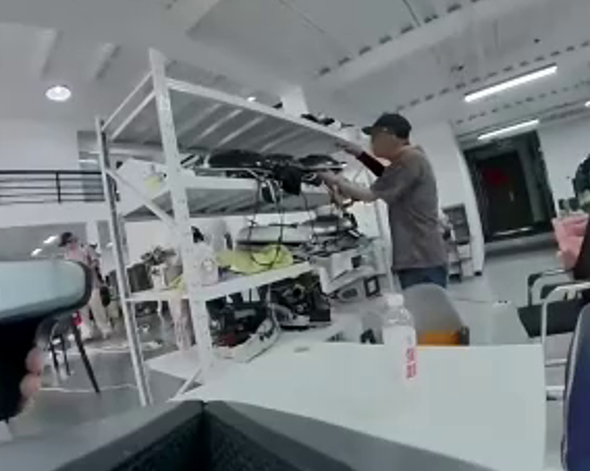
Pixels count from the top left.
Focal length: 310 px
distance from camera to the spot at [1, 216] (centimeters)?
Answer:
around 465.7 cm
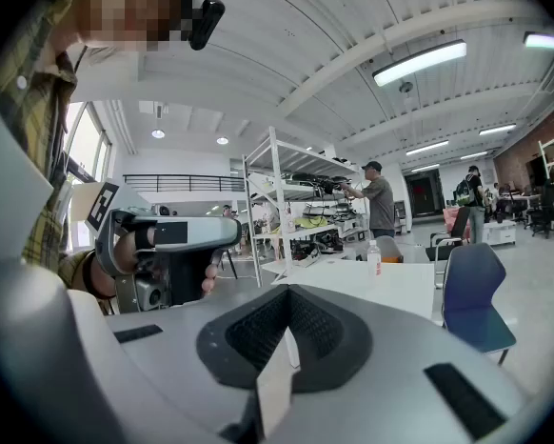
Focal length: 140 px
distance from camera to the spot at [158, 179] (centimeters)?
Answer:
around 537.7 cm
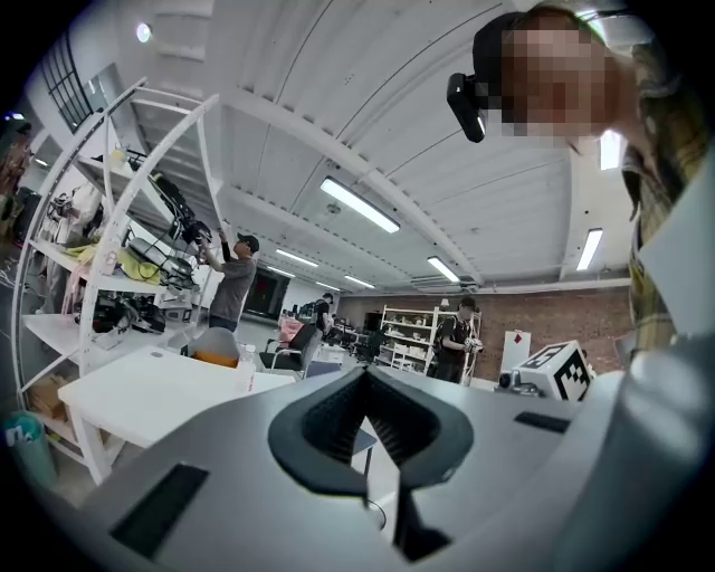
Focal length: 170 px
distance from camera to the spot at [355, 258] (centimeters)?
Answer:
around 464.8 cm
